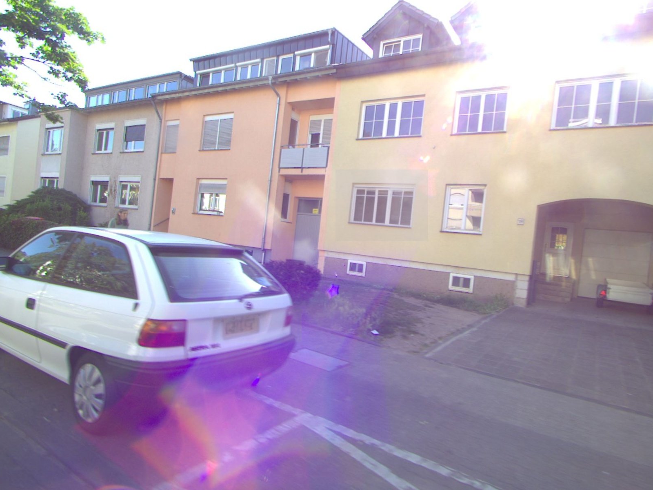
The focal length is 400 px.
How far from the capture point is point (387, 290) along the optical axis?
12632 millimetres

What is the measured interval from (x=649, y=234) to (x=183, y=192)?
2049cm

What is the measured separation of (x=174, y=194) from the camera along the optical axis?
21.3 meters

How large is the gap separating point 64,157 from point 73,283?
27.3 metres

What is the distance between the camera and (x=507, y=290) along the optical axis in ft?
39.2

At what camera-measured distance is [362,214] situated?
1726 centimetres

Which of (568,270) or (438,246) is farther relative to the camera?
(568,270)

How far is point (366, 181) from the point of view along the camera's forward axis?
14884 millimetres

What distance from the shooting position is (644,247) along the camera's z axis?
1454 cm

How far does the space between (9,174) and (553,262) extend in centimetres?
3870

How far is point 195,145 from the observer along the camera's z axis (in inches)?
809

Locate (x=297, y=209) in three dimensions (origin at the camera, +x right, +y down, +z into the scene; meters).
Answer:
(-1.28, -1.56, 18.50)

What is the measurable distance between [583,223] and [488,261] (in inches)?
245

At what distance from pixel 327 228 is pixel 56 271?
12.5 m

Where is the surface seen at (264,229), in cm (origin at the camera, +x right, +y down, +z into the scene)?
(-263, -64, 1741)

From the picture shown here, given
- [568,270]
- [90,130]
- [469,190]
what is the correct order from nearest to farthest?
1. [469,190]
2. [568,270]
3. [90,130]

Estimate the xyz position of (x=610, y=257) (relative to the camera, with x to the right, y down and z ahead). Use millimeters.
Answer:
(11141, 450, 15150)

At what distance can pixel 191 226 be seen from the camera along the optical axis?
66.9ft

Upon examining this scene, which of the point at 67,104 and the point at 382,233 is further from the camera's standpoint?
the point at 382,233

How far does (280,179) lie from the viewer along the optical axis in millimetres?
17497

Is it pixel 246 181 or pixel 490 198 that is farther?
pixel 246 181

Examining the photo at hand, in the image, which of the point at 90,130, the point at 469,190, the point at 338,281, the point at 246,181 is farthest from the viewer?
the point at 90,130

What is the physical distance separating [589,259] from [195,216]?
58.1 ft
